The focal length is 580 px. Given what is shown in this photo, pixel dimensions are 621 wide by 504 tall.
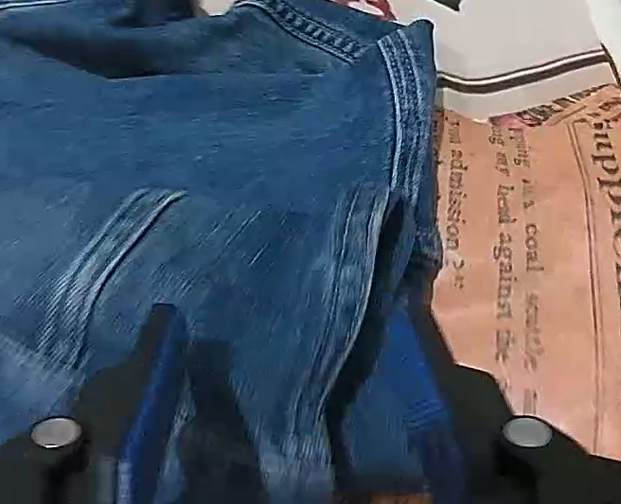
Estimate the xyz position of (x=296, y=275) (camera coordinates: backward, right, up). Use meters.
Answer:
(-0.148, -0.003, -0.006)

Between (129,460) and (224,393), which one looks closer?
(129,460)

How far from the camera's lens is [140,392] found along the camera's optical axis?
0.09 metres

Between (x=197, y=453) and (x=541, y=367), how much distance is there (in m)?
0.14

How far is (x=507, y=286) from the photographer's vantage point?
221 millimetres

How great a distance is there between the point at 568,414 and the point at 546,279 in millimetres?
55

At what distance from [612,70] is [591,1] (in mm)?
82

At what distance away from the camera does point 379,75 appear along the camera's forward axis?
8.98 inches

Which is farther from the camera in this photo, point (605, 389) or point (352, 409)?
point (605, 389)

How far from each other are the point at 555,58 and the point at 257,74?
0.17 metres

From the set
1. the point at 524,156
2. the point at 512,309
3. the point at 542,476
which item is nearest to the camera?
the point at 542,476

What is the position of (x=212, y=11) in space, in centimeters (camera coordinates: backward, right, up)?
(-27.7, -5.0, 12.2)

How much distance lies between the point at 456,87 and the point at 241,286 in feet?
0.60

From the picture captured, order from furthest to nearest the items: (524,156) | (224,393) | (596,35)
(596,35)
(524,156)
(224,393)

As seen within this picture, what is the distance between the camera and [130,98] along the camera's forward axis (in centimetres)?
23.4

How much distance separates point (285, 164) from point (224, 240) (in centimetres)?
7.4

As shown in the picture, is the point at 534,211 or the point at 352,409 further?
the point at 534,211

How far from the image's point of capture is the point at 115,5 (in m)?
0.23

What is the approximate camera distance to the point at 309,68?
243mm

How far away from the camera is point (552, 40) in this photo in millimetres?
294

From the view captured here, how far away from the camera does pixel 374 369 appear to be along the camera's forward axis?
150 millimetres

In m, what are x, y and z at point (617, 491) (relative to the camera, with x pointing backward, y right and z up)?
(-0.068, 0.042, -0.034)

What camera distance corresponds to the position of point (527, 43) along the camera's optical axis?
11.65 inches
